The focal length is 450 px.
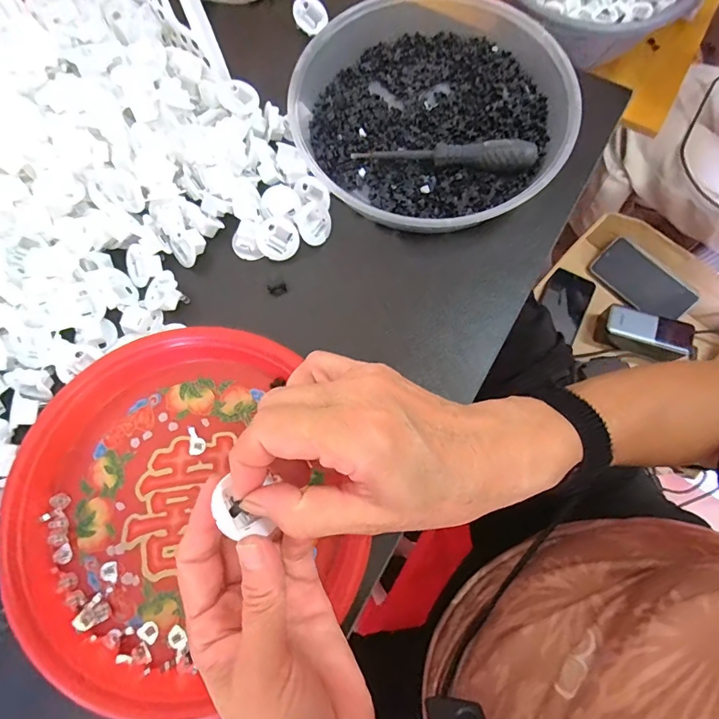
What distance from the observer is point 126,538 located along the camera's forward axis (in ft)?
1.028

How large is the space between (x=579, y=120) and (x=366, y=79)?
0.625 feet

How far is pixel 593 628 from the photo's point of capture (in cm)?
27.9

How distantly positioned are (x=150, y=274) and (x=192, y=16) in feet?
0.641

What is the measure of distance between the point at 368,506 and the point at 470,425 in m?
0.059

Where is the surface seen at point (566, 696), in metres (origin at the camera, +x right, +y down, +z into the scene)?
(0.123, 0.200, 0.266)

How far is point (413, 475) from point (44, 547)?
28.3cm

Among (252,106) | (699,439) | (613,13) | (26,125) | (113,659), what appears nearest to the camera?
(699,439)

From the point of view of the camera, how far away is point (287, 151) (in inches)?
14.68

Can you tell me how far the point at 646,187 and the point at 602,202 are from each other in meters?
0.087

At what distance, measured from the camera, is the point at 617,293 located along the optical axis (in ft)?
2.558

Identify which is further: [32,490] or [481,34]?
[481,34]

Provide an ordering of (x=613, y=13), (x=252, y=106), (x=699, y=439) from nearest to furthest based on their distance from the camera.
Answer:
(x=699, y=439)
(x=252, y=106)
(x=613, y=13)

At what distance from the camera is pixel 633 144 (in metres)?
0.827

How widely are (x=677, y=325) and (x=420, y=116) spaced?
574 millimetres

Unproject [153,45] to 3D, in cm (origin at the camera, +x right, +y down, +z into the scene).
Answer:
(-16.2, -24.7, 35.1)

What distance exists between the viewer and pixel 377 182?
1.247ft

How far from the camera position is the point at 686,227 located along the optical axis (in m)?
0.887

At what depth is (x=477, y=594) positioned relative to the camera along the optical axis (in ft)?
1.234

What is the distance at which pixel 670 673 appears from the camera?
0.710ft

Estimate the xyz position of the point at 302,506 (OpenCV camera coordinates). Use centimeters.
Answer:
(-2.4, 6.3, 19.2)

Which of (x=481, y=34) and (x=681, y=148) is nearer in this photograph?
(x=481, y=34)

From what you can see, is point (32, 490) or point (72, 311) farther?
point (72, 311)
